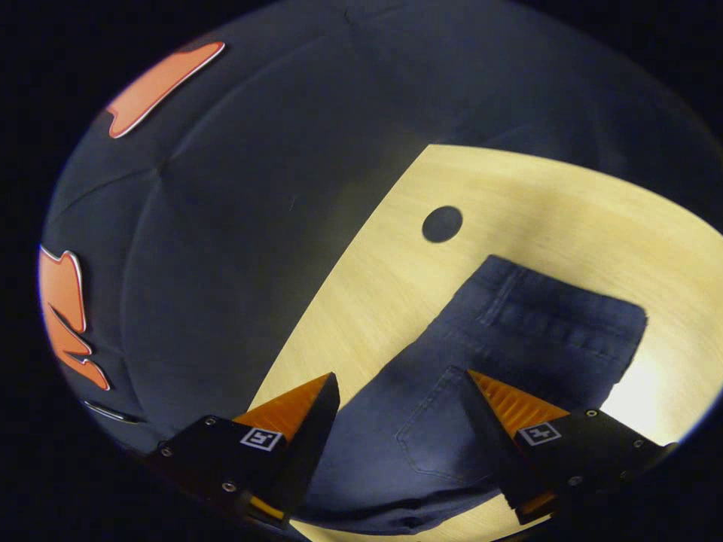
- is the wooden table at pixel (x=586, y=218) nearer to camera compared to the surface at (x=318, y=409)
True or false?
- false
- How far would I have to move to get from the wooden table at pixel (x=586, y=218) to the surface at (x=236, y=410) in a straight line? Write numbers in words.
- seventy-nine centimetres
- How far is the surface at (x=489, y=424) away from the surface at (x=565, y=196)? Write numbers in words.
- twenty-five centimetres
- Does the surface at (x=568, y=150) sit beyond the 10 centimetres mark from the camera? True or false?
- true
- What depth does the camera see the surface at (x=200, y=304) at? Write numbers in words.
- thirty centimetres
- Tell me how far into the scene the surface at (x=489, y=424) sits, measured from the camera. Write numbers in words.
- seven centimetres
